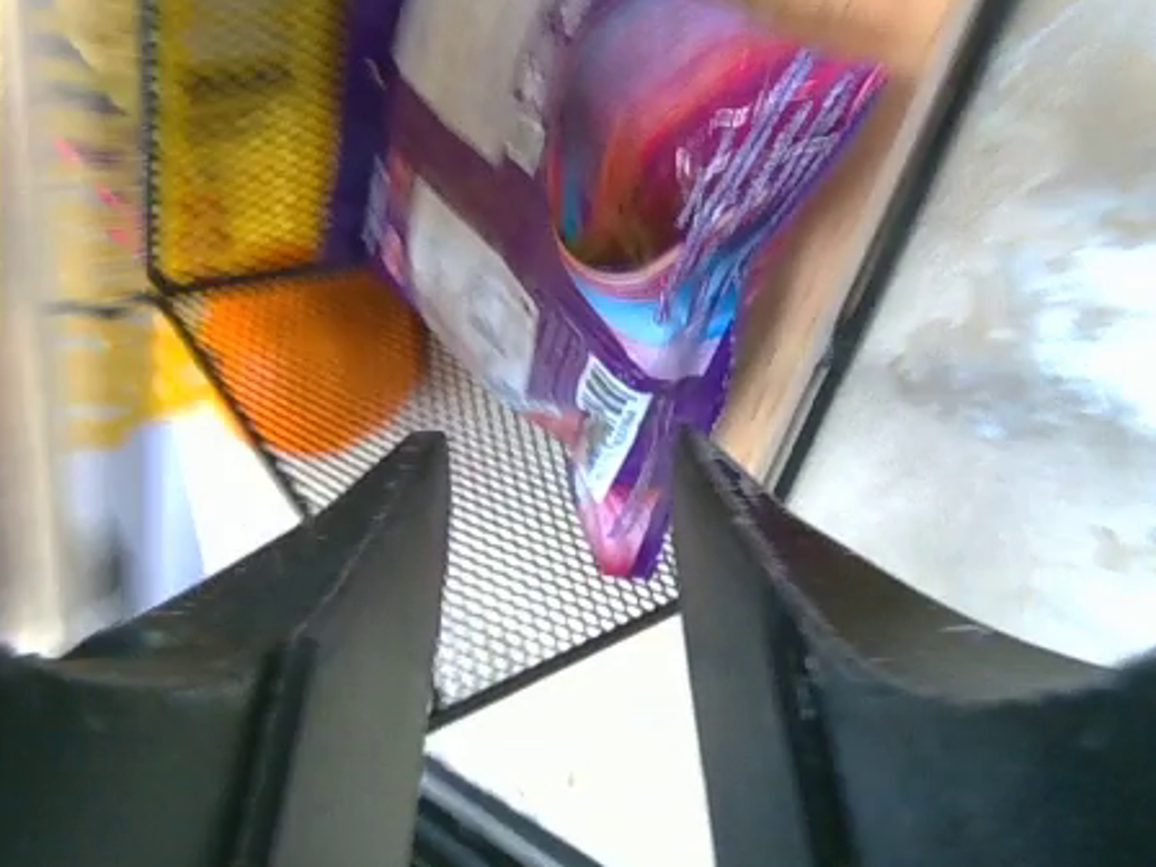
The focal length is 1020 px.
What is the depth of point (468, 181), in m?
0.256
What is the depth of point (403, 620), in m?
0.110
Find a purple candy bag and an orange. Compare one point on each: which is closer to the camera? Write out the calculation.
Purple candy bag: at (610, 138), depth ≈ 20.5 cm
Orange: at (318, 357), depth ≈ 32.7 cm
Comparison: 20.5 < 32.7
Closer to the camera: purple candy bag
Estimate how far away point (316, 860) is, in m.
0.073
